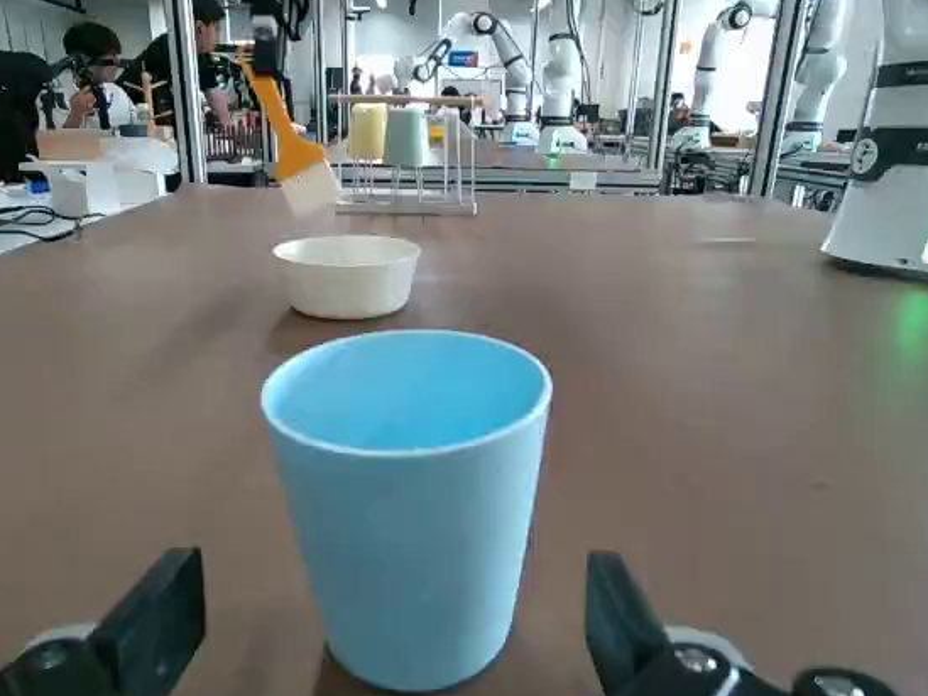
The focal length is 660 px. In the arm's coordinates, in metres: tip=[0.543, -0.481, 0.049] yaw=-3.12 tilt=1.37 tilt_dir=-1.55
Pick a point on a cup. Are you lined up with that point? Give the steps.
Cup: pixel (406, 499)
Spot straight below the gripper: (399, 559)
Error right in the image ≈ 0.001 m
Error up in the image ≈ 0.004 m
Image right, in the arm's axes = (cos(yaw), sin(yaw)) = (cos(-3.12), sin(-3.12)) = (-1.000, -0.022)
Image up, in the arm's axes = (-sin(yaw), cos(yaw)) = (0.022, -1.000)
Move = error right × image right + error up × image up = 0.001 × (-1.000, -0.022) + 0.004 × (0.022, -1.000) = (-0.001, -0.004) m
Goal = tip + move = (0.543, -0.481) + (-0.001, -0.004) = (0.542, -0.485) m
Distance to move = √((-0.001)² + (-0.004)²) = 0.004 m
Lined up (within 0.02 m)? 0.004 < 0.02, so yes
